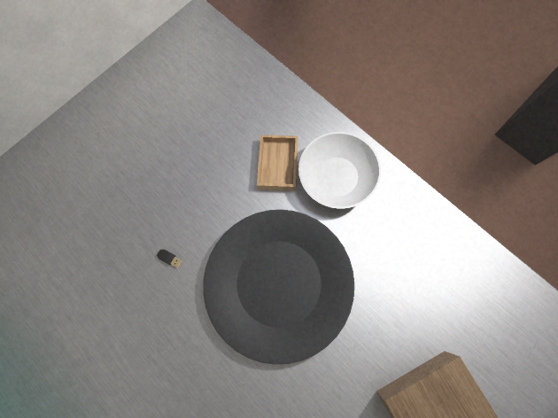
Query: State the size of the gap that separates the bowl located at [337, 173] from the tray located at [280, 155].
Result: ~10mm
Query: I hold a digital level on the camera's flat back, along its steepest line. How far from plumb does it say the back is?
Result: ~75°
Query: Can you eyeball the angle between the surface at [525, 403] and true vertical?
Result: ~90°
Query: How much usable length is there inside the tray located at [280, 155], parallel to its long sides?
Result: ~78mm
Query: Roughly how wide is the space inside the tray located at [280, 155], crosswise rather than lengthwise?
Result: ~52mm
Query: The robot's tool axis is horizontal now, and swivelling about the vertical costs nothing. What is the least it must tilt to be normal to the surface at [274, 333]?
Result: ~70°
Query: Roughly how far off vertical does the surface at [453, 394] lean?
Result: ~90°
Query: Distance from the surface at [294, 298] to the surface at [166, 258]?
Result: ~203mm
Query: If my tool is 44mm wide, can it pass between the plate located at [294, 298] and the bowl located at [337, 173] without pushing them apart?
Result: no
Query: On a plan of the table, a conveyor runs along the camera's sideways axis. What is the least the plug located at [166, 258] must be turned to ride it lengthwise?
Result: ~28°
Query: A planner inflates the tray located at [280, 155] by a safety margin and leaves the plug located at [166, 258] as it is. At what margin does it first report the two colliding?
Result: ~162mm
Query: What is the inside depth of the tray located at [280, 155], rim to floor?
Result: ~15mm
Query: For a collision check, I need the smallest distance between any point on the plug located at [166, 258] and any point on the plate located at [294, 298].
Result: ~45mm
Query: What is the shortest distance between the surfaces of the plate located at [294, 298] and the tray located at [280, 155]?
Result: ~36mm
